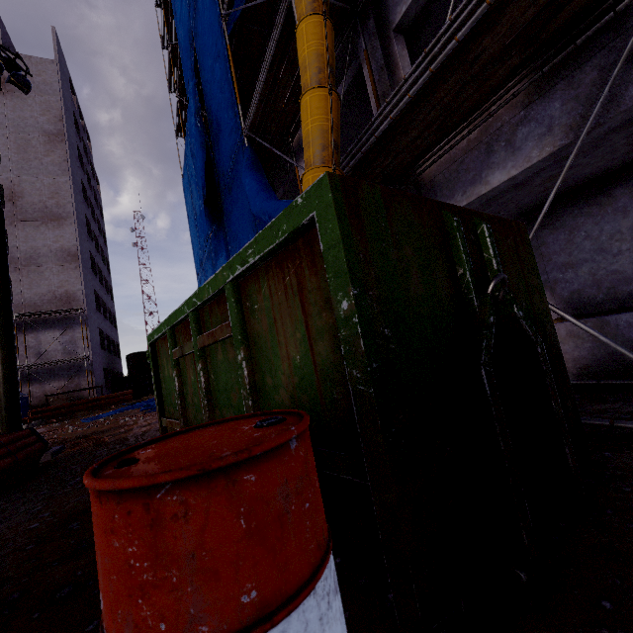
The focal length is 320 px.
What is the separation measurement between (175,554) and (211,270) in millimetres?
18177

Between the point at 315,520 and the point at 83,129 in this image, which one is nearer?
the point at 315,520

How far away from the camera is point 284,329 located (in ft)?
5.09

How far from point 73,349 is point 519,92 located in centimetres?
3217

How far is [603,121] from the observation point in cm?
365

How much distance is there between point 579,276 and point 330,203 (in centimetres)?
876

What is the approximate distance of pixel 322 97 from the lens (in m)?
3.51

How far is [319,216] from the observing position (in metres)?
1.16

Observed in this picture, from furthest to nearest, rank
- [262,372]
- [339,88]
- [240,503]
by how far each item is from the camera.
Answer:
[339,88]
[262,372]
[240,503]

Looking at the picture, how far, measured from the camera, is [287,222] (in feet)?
4.36

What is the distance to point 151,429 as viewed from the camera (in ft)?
26.1

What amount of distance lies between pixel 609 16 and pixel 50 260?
34.6 m

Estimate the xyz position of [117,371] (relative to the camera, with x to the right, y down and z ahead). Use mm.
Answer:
(-25404, 6997, 40344)

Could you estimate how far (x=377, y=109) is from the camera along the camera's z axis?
644 cm

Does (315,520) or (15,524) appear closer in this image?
(315,520)

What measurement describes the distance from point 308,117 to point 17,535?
4.86 meters

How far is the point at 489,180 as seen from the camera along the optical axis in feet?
16.2

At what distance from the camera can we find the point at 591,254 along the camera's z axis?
7.13m

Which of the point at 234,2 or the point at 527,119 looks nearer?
the point at 527,119

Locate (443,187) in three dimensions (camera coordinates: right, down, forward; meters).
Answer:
(2.28, -2.32, 5.69)

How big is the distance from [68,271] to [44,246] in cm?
271

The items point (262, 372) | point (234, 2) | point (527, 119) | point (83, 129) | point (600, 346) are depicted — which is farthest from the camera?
point (83, 129)

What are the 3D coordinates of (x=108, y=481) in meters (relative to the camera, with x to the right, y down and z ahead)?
(-0.40, 0.32, 0.61)
